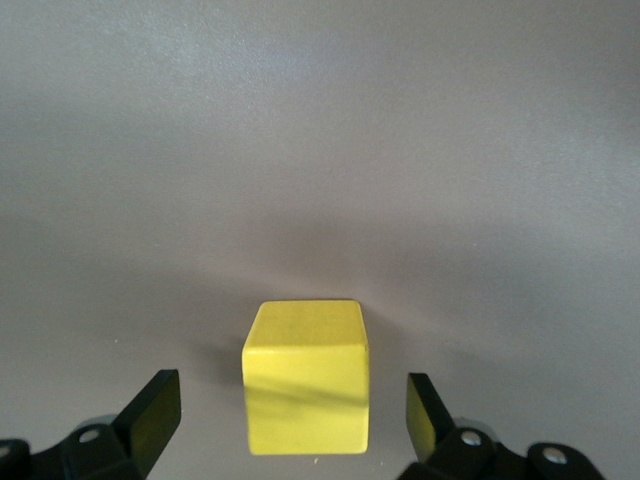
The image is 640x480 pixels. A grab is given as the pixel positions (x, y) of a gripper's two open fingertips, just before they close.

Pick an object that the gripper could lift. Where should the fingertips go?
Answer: [[236, 364], [387, 364]]

